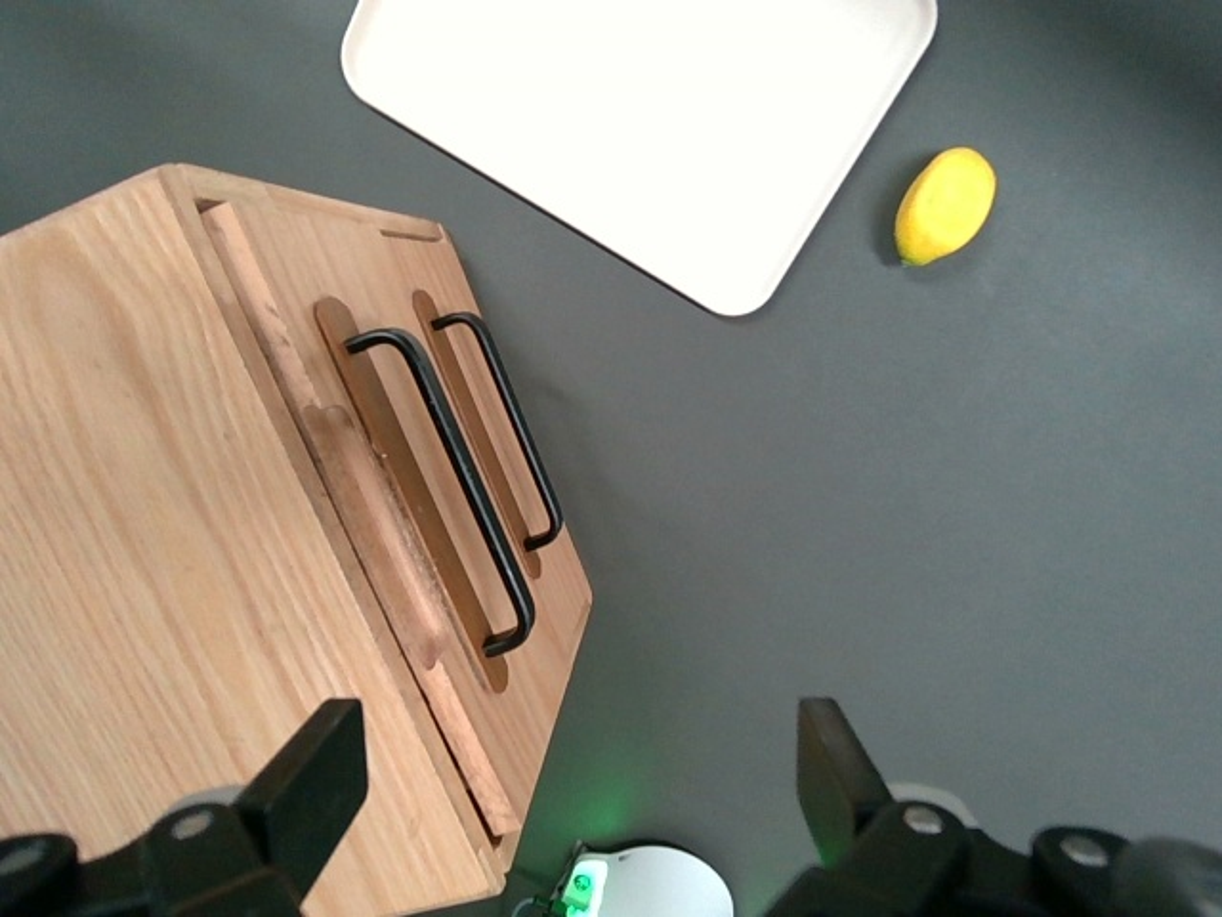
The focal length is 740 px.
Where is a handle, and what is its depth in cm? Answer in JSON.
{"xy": [499, 644], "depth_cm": 36.4}
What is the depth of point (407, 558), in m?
0.337
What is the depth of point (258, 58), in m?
0.577
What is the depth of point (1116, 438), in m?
0.574
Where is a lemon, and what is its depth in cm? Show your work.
Location: (948, 201)
Opposite edges: (911, 187), (976, 231)
Span in the image = sqrt((976 - 911)^2 + (231 - 187)^2) = 78 px
Actual span: about 5.5 cm
Distance = focal length * actual span / span in the image = 740 * 5.5 / 78 = 52.2 cm
